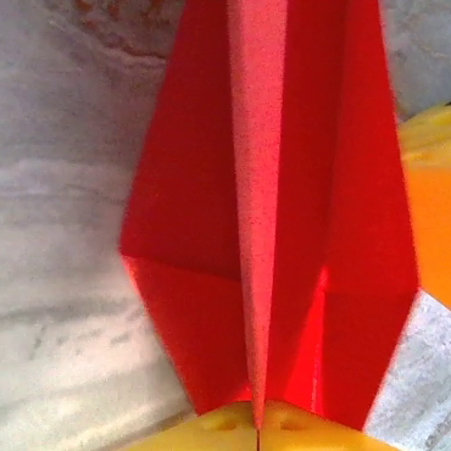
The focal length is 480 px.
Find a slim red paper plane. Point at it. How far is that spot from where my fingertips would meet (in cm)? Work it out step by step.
Where the fingertips would meet: at (254, 426), depth ≈ 9.3 cm
Slim red paper plane: at (296, 63), depth ≈ 8.2 cm
Ahead = object depth − fingertip depth = 8.2 − 9.3 = -1.1 cm
Right of the fingertips ≈ 0.7 cm
Down from the fingertips ≈ -6.6 cm
Total distance = √(ahead² + right² + down²) = √((-1.1)² + 0.7² + (-6.6)²) = 6.7 cm
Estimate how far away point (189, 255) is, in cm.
7.7
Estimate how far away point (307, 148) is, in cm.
8.7
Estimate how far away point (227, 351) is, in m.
0.09
